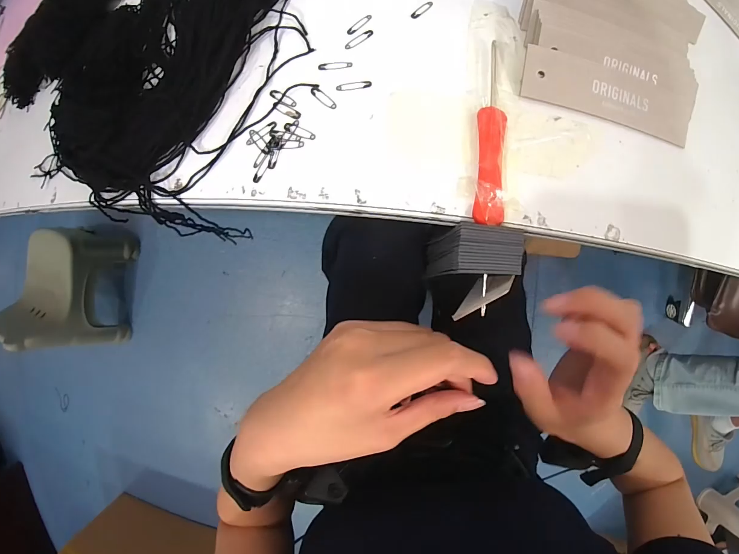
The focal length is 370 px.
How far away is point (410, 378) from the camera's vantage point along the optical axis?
16.1cm

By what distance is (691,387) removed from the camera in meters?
0.654

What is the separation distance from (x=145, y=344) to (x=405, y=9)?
104.1 centimetres

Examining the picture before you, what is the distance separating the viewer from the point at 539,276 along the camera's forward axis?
0.895 m

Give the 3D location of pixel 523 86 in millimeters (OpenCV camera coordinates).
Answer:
(80, -108, 174)

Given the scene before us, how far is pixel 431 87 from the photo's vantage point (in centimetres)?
18.1

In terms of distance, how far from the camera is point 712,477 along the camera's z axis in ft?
3.107

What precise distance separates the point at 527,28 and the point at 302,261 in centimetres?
80.4

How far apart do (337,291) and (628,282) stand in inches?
32.48

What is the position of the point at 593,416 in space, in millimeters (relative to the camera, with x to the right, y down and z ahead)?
(121, 77, 166)

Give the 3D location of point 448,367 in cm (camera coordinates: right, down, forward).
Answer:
(3.5, 4.1, 16.1)

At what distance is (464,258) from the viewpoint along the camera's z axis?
0.556ft

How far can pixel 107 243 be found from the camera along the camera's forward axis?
0.768m

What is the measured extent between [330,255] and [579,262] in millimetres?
675

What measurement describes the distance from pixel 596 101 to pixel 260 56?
0.199 metres

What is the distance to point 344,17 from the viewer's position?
0.183 meters

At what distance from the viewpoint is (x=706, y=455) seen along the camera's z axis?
2.224 feet
